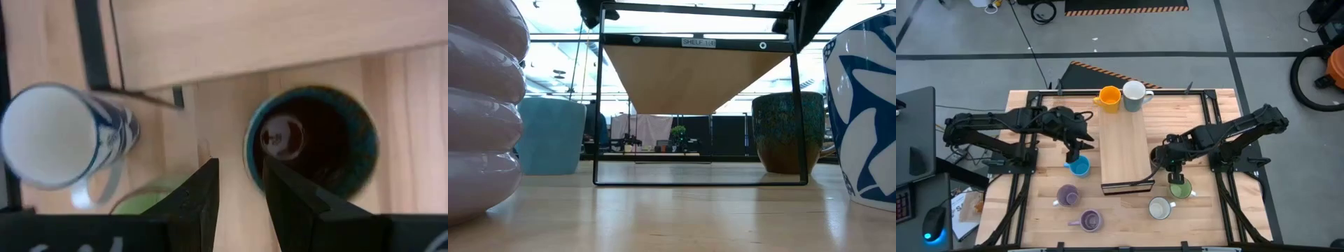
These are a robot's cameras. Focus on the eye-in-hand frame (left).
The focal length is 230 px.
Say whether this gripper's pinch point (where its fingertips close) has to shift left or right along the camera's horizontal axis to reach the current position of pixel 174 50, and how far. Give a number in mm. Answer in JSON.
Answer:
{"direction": "left", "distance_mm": 38}

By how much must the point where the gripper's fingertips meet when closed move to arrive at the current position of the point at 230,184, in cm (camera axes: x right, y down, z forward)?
(-0.1, 5.3, 17.5)

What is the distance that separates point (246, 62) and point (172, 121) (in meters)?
0.171

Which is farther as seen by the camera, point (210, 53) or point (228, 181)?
point (228, 181)

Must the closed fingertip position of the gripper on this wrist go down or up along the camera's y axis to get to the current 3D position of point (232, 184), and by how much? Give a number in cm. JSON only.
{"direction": "down", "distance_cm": 5.3}

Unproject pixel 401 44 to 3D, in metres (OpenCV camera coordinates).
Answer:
(0.105, -0.048, 0.131)

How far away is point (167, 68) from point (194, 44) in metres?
0.021

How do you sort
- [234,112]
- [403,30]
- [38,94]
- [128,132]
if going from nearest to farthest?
[403,30] < [38,94] < [128,132] < [234,112]

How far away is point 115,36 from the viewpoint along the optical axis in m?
0.136

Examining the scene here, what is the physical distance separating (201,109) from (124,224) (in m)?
0.250

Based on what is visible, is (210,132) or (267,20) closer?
(267,20)

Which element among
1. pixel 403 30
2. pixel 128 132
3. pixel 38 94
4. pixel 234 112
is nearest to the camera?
pixel 403 30

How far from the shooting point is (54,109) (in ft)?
0.590

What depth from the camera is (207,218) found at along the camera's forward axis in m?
0.071

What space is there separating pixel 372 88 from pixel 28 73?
1.407 feet

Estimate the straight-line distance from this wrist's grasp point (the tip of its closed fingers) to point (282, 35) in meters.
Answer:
0.081

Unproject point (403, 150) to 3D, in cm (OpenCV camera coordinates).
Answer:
(21.9, 2.7, 27.1)

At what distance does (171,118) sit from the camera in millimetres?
284

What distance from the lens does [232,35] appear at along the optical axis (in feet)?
0.442

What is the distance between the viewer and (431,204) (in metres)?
0.275

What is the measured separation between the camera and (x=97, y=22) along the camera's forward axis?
10.4 centimetres

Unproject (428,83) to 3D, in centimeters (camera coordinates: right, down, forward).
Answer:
(24.4, -5.3, 26.6)

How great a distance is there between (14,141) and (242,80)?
0.225 m

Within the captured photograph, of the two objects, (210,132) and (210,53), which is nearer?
(210,53)

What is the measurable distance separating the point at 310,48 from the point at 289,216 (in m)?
0.100

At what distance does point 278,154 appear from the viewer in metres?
0.272

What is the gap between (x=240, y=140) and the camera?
28.0 centimetres
